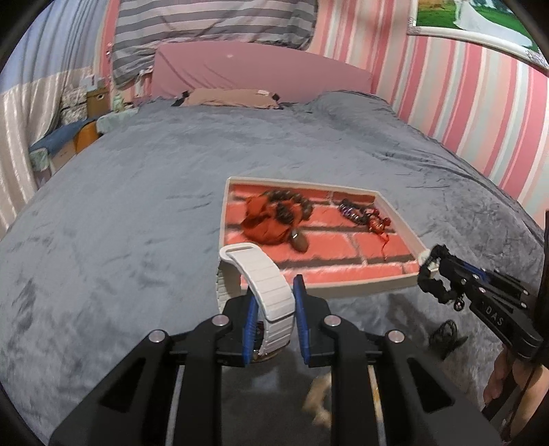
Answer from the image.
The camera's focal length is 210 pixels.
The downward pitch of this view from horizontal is 38°.
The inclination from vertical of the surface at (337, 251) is 89°.
